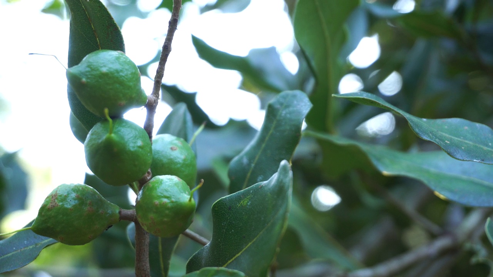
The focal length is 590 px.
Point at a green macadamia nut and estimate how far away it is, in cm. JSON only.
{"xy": [75, 214], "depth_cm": 23.6}
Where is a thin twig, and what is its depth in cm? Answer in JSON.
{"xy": [409, 211], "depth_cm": 44.7}
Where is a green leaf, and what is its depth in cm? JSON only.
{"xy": [271, 141], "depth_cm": 29.4}
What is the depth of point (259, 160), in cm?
29.6
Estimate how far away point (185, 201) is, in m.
0.23
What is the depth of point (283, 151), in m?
0.29
